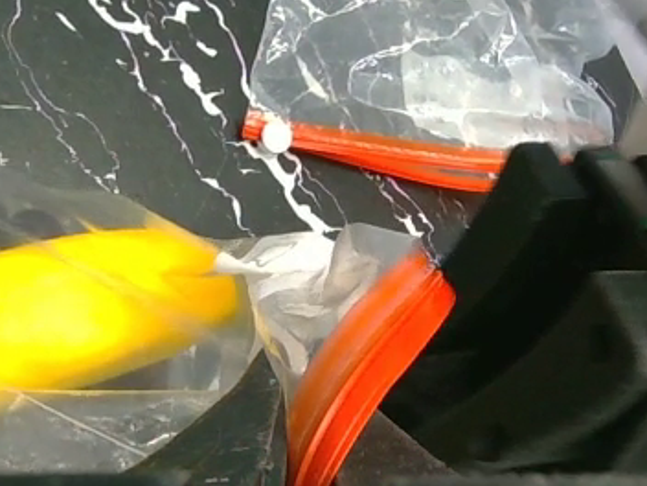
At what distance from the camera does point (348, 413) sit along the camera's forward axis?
0.311 ft

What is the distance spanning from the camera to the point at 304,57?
1.206 ft

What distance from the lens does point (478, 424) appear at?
6.05 inches

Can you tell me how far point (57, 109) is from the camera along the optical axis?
11.68 inches

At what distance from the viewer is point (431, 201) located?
0.429 m

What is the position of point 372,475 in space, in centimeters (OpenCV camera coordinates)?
(0.5, 2.5, 7.7)

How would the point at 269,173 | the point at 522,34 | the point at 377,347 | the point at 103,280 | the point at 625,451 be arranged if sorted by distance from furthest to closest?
the point at 522,34 → the point at 269,173 → the point at 103,280 → the point at 625,451 → the point at 377,347

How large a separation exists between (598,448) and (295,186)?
9.74 inches

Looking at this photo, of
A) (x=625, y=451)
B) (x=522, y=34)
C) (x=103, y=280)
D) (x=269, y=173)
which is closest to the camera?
(x=625, y=451)

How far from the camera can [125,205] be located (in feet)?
0.998

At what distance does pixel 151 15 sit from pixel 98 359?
18.4cm

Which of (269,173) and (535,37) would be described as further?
(535,37)

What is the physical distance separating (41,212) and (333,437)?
0.217m

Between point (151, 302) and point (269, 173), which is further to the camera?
point (269, 173)

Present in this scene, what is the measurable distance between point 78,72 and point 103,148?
0.112 feet

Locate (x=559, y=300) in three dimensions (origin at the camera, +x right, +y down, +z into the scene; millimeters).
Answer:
(55, 13, 167)

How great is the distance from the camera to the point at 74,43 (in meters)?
0.309

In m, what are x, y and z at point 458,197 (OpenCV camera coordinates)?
(0.083, -0.028, 0.447)

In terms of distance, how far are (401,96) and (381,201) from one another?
58 millimetres

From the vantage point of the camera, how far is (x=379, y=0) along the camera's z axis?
1.240 feet

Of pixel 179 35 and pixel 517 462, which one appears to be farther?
pixel 179 35

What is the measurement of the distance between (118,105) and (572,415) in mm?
245

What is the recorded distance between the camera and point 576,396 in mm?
132
